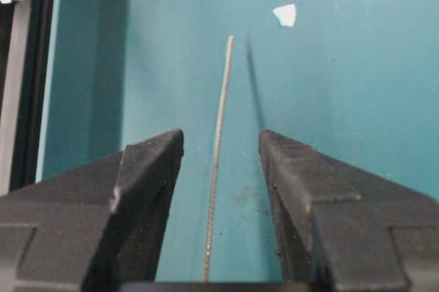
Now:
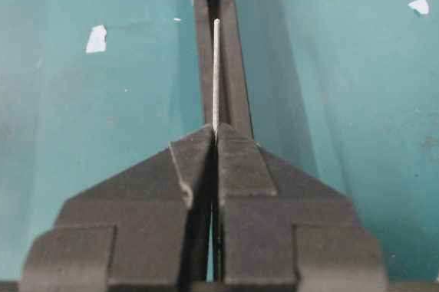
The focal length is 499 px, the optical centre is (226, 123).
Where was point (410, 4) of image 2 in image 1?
[275, 11]
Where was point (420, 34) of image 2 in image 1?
[275, 53]
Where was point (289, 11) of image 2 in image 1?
[135, 3]
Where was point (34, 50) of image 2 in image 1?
out of view
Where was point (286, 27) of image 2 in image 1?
[126, 25]
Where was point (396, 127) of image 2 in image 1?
[215, 172]
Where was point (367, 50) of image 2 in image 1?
[209, 69]
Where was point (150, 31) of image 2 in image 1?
out of view
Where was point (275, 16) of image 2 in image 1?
[117, 8]
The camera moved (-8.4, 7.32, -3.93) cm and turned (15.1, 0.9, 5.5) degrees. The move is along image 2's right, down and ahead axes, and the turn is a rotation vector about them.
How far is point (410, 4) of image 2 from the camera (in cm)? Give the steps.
Match in image 1: (275, 11)
Lens distortion: small
Without the rotation = (275, 11) rotated by (-15.1, -0.9, -5.5) degrees = (262, 141)
Parallax in x = 262 - 410 = -148 px
Pixels from centre = 262 - 226 = 36 px
Depth = (focal length × move right - pixels from centre × move ahead) / parallax = (499 × (-8.4) - 36 × (-3.93)) / (-148) = (-4191.6 - (-141.48)) / (-148) = -4050.12 / (-148) = 27.4 cm
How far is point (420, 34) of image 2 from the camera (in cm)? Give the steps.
Match in image 1: (275, 53)
Lens distortion: small
Without the rotation = (275, 53) rotated by (-15.1, -0.9, -5.5) degrees = (266, 181)
Parallax in x = 266 - 420 = -154 px
Pixels from centre = 266 - 226 = 40 px
Depth = (focal length × move right - pixels from centre × move ahead) / parallax = (499 × (-8.4) - 40 × (-3.93)) / (-154) = (-4191.6 - (-157.2)) / (-154) = -4034.4 / (-154) = 26.2 cm
